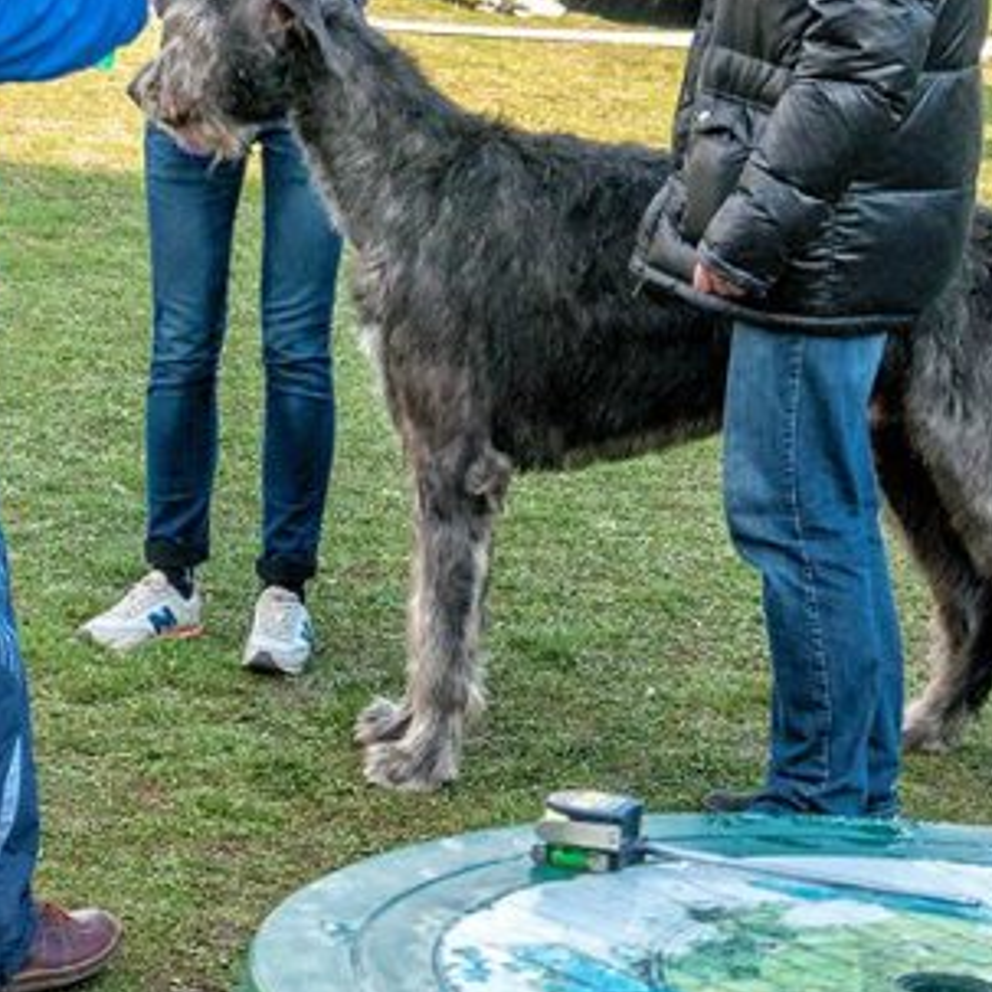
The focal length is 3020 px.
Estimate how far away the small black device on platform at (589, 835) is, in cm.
404.1
